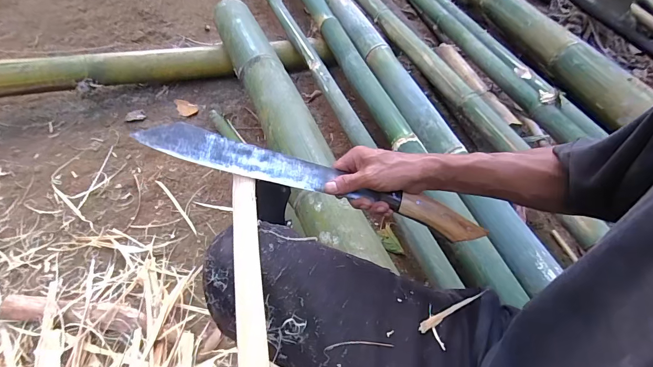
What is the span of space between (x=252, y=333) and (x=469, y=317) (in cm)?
25.9

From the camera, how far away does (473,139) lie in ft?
3.71

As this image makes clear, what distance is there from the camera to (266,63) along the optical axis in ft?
3.09

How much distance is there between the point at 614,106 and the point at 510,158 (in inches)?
41.55

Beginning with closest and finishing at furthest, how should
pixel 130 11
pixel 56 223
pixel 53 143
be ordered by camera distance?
pixel 56 223
pixel 53 143
pixel 130 11

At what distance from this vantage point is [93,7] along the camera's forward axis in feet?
4.76

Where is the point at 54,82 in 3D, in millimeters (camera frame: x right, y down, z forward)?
(-797, -297, 1031)

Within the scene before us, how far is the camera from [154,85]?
1.17 metres

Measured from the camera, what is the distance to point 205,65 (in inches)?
45.44

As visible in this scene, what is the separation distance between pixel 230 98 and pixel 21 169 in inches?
23.92

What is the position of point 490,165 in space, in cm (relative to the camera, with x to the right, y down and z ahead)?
(18.9, -2.0, 41.1)

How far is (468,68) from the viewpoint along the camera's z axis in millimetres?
1301

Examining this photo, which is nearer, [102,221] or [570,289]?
[570,289]

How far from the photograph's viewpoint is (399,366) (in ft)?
1.24

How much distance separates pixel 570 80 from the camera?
4.054ft

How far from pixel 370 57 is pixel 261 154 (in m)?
0.81

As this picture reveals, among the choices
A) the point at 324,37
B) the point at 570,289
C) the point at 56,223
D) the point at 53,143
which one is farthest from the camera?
the point at 324,37

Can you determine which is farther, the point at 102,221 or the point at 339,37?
the point at 339,37

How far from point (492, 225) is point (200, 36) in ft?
4.15

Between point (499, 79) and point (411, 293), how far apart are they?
0.88m

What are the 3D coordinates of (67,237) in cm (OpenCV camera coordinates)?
(-61.0, 12.7, 83.1)

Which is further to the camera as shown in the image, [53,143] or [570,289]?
[53,143]

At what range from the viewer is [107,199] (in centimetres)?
91.4
